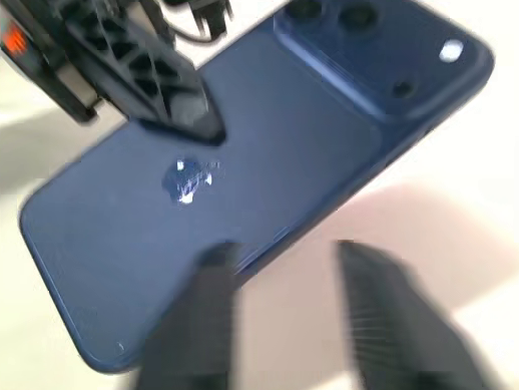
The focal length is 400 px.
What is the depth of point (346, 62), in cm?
12.8
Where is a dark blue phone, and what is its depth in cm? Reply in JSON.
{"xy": [339, 81], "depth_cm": 12.7}
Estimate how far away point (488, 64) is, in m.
0.127
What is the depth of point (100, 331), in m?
0.116
